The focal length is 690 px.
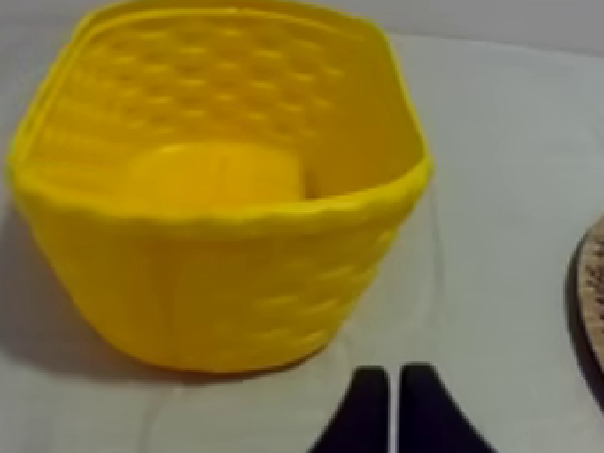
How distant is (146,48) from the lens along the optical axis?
0.433 m

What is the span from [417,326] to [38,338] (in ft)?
0.704

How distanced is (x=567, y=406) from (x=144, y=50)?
34.0 cm

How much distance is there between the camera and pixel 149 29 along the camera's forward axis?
42.6 centimetres

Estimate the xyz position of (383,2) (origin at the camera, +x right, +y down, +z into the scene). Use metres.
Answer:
(0.080, -0.233, 0.682)

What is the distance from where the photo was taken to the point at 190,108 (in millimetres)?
470

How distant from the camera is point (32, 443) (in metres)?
0.305

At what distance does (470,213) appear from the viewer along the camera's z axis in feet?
1.552

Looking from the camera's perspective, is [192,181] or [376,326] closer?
[376,326]

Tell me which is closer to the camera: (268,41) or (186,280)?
(186,280)

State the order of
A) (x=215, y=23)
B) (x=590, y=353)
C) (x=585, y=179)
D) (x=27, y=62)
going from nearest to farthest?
(x=590, y=353) < (x=215, y=23) < (x=585, y=179) < (x=27, y=62)

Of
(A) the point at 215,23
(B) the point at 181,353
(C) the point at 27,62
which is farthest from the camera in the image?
(C) the point at 27,62

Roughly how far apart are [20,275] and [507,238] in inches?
12.60

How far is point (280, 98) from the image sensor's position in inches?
18.57

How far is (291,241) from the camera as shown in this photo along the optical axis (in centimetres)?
27.4

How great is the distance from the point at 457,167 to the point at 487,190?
0.034 metres

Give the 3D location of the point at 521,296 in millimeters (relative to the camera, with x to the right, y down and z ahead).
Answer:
(136, 43, 409)

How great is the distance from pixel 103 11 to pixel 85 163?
0.095 m

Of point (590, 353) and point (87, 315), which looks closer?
point (87, 315)

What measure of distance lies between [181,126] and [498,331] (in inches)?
10.03

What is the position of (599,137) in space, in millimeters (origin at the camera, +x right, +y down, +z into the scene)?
(268, -84, 578)

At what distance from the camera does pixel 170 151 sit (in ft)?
1.561

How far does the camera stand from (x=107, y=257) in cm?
27.7
